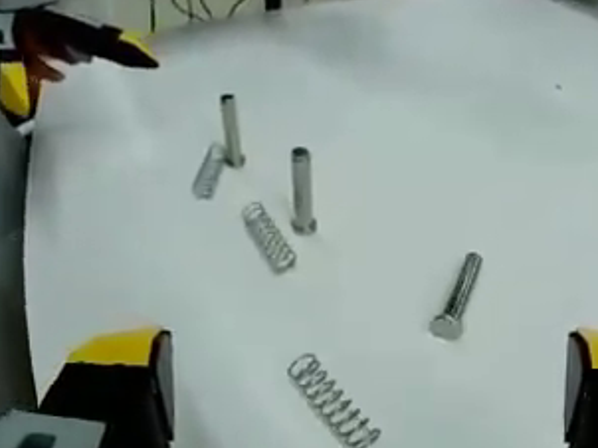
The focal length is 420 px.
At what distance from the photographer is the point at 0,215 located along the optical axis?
293 mm

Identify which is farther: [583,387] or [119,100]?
[119,100]

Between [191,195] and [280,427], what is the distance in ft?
0.617

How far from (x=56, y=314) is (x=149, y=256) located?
7.4 centimetres

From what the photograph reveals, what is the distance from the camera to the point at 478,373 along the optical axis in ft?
0.615

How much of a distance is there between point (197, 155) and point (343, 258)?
168 millimetres

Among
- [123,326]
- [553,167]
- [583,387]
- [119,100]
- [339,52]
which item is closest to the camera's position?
[583,387]

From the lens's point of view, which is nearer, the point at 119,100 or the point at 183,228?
the point at 183,228

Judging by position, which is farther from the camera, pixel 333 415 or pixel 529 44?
pixel 529 44

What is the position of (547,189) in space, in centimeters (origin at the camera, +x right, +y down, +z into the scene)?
(19.6, -2.2, 29.2)

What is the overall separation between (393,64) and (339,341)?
15.72 inches

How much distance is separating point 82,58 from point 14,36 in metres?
0.078

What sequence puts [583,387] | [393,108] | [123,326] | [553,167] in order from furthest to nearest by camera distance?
[393,108] → [553,167] → [123,326] → [583,387]

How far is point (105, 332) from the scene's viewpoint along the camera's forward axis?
0.218 meters

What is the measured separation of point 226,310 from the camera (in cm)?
23.1

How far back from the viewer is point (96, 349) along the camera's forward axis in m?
0.079

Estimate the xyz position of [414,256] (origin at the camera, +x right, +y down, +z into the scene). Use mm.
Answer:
(70, 21, 252)

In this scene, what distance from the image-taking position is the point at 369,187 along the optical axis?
0.306m

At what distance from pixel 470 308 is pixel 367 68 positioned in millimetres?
356

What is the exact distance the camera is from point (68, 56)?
1.124 feet

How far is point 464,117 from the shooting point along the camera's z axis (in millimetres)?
384

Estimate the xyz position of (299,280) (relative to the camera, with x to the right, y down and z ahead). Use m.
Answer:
(0.000, 0.033, 0.244)

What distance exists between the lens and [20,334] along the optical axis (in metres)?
0.237
